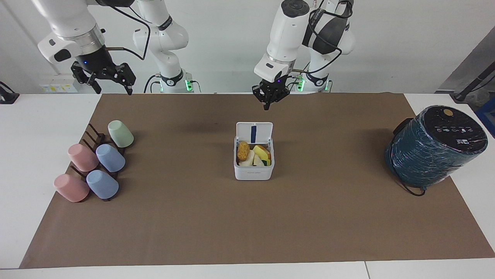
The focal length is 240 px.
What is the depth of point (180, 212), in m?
0.872
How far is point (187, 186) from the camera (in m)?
0.931
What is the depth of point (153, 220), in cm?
85.2
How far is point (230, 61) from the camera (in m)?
1.839
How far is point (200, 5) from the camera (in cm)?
148.6
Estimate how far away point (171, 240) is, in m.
0.816
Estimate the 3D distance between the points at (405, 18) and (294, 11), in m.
1.530
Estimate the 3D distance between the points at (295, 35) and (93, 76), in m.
0.537
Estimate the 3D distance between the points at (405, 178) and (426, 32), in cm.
137.1
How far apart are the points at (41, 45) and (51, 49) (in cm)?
3.1
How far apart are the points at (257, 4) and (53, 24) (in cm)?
126.4
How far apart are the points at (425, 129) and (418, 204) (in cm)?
31.0
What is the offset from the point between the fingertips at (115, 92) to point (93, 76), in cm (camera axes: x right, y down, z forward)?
-1.4, -2.6, -8.0
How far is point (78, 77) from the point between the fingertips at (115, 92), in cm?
9.4
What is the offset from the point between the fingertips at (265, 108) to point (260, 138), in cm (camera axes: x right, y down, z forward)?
-1.2, 10.9, 8.7
